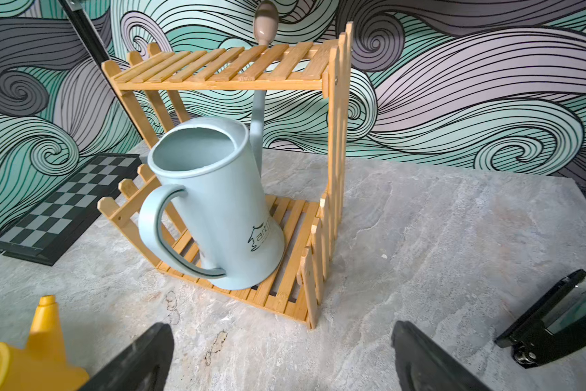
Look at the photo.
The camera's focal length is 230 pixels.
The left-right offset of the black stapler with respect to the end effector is 29.5 cm right.
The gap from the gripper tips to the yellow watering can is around 33.5 cm.
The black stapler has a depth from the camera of 25.6 cm.
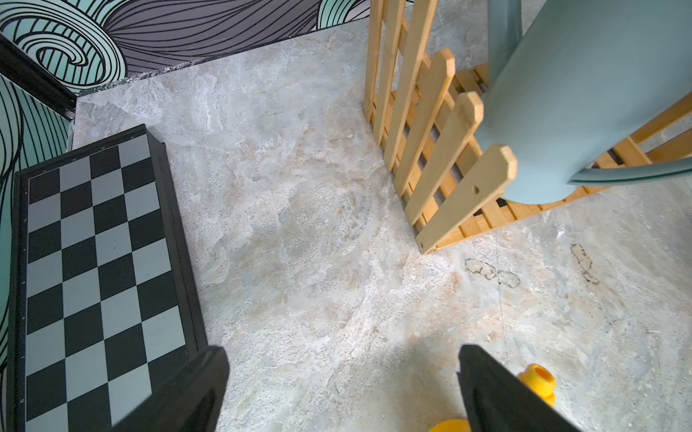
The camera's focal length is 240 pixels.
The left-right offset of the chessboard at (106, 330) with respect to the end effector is 22.4 cm left.
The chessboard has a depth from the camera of 23.0 cm.
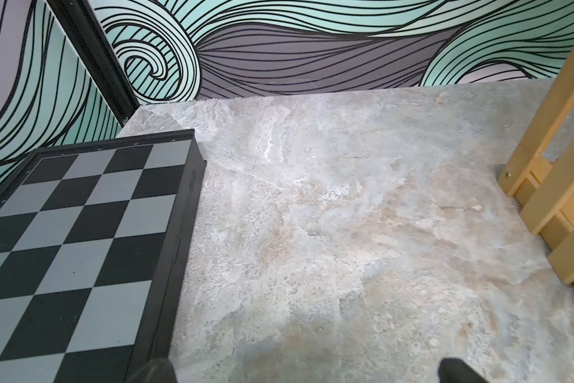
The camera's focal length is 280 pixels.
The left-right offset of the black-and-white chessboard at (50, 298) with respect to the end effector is 15.2 cm left.
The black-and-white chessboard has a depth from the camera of 16.4 cm.
